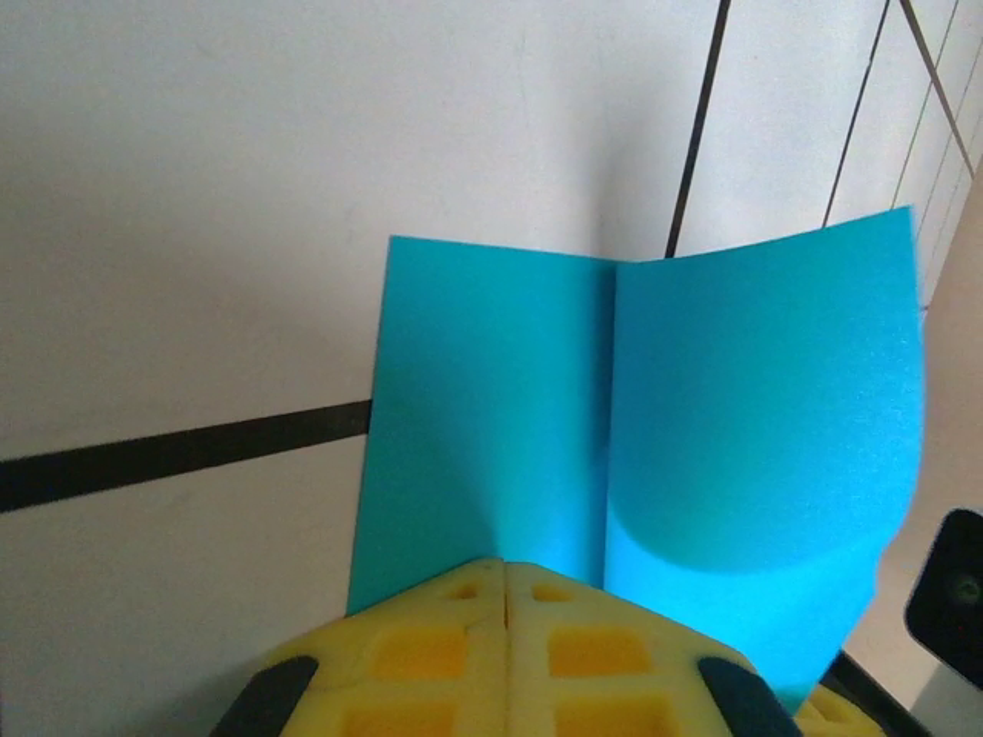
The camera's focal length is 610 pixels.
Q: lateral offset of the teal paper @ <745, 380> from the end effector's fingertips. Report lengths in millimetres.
30 millimetres right.
